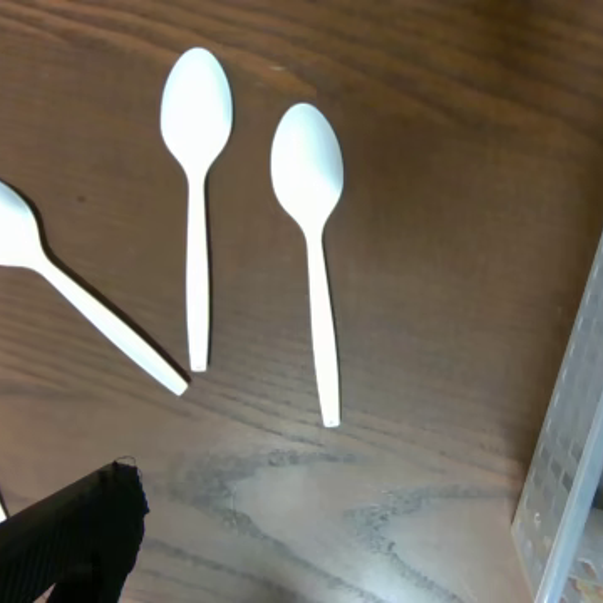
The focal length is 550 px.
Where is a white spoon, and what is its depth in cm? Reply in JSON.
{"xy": [196, 97], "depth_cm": 28.0}
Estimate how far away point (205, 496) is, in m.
0.290
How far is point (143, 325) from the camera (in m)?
0.287
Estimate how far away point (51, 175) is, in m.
0.285
